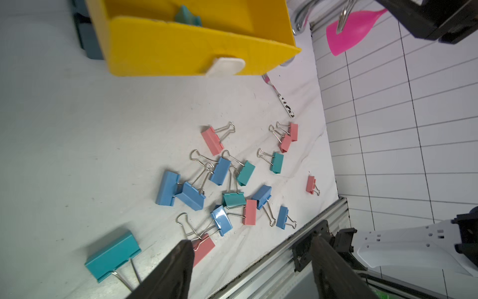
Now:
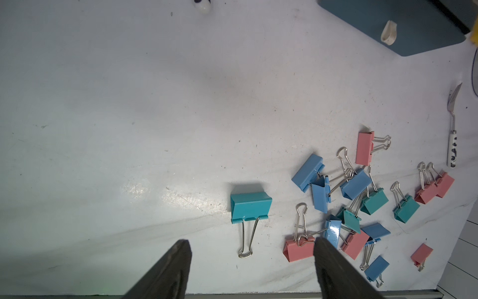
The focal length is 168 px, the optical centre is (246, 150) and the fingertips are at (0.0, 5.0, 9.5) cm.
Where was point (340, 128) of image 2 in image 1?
[181, 138]
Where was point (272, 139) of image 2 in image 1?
[110, 183]
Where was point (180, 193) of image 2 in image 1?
out of view
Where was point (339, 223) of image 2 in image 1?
[221, 208]
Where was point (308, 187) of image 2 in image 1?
[176, 199]
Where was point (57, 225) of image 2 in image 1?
out of view
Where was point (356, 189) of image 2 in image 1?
[222, 175]
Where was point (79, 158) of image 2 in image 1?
out of view
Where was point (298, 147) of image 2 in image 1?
[145, 174]
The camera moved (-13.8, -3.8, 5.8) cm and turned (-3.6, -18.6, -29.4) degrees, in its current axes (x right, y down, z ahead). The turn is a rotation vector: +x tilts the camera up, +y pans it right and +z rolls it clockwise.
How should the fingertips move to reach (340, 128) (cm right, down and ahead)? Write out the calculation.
In image 1: (181, 138)
Lens distortion: small
With the camera's turn undone = (181, 138) rotated by (3.6, 18.6, 29.4) degrees = (252, 113)
Disparity in x = 252 - 340 = -88 px
Pixels from centre = 252 - 246 = 6 px
Depth = (focal length * move right - pixels from centre * move ahead) / disparity = (168 * (-13.8) - 6 * 5.8) / (-88) = (-2318.4 - 34.8) / (-88) = -2353.2 / (-88) = 26.7 cm
Right of the camera ≈ 14.9 cm
Down from the camera ≈ -3.3 cm
Offset = (right, down, depth) - fingertips = (14.9, -3.3, 26.7) - (0.0, 5.0, 9.5) = (14.9, -8.3, 17.2) cm
Between the fingers? no
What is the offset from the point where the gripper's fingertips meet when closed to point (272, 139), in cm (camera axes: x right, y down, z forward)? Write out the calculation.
In image 1: (110, 183)
Lens distortion: small
With the camera's turn undone = (110, 183) rotated by (3.6, 18.6, 29.4) degrees = (185, 121)
Disparity in x = 185 - 272 = -87 px
Pixels from centre = 185 - 246 = -61 px
Depth = (focal length * move right - pixels from centre * move ahead) / disparity = (168 * (-13.8) - (-61) * 5.8) / (-87) = (-2318.4 - (-353.8)) / (-87) = -1964.6 / (-87) = 22.6 cm
Right of the camera ≈ 3.5 cm
Down from the camera ≈ -1.3 cm
Offset = (right, down, depth) - fingertips = (3.5, -1.3, 22.6) - (0.0, 5.0, 9.5) = (3.5, -6.3, 13.1) cm
Between the fingers? no
